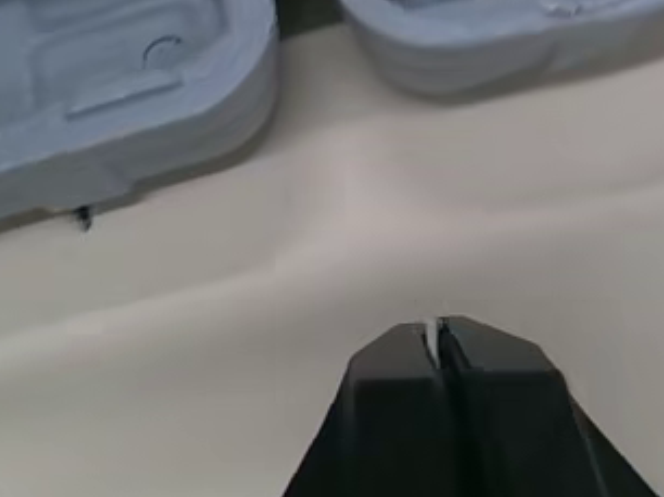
Please estimate how far the surface at <502, 241> lies from the surface at <35, 357>. In centimeters, please.
Answer: 7.2
So how far away from us is the surface at <569, 20> in this picture in centimeters?
Answer: 11.0
I want to know how far the surface at <502, 241> is from the camera. In centimeters, please.
Answer: 12.6
Let me know the depth of the surface at <1, 493>. In centimeters, please.
Answer: 12.3
